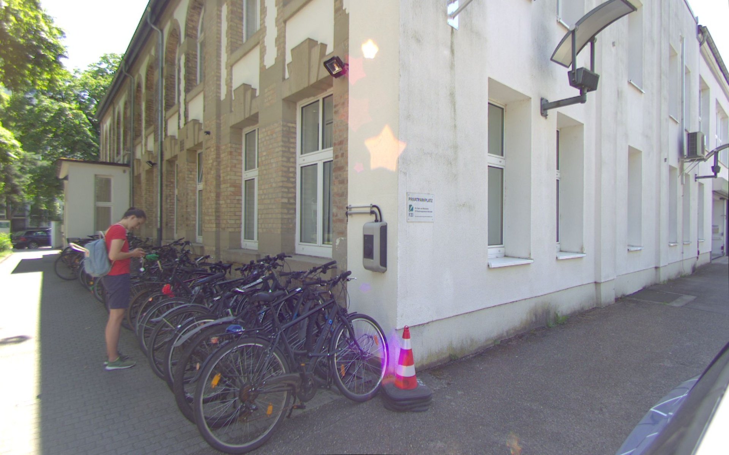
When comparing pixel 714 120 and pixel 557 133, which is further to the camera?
pixel 714 120

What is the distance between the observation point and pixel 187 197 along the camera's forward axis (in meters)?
9.55

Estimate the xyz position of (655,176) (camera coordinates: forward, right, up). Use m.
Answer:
(9.74, 7.64, 1.16)

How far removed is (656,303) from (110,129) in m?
22.9

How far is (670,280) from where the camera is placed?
10405mm

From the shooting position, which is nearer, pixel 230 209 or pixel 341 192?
pixel 341 192

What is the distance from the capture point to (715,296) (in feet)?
27.6

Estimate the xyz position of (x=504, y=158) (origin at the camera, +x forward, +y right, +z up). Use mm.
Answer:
(5666, 2171, 940)

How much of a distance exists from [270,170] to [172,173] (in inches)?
266

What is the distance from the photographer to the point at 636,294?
327 inches

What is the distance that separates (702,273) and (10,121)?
1638 inches

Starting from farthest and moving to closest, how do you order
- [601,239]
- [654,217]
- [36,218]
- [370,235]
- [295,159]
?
[36,218]
[654,217]
[601,239]
[295,159]
[370,235]

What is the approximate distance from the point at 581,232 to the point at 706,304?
3.23 m

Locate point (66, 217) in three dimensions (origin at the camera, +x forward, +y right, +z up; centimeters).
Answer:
(1425, -1109, 20)

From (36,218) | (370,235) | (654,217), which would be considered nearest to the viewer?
(370,235)

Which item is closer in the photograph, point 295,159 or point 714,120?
point 295,159

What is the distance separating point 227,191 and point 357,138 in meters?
4.12

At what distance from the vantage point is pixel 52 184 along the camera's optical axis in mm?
26806

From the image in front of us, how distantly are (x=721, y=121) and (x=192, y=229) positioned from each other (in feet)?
84.7

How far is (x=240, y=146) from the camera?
7.41 metres

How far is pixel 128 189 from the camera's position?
1521 centimetres

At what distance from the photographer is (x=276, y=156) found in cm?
580

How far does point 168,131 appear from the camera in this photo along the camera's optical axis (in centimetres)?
1107
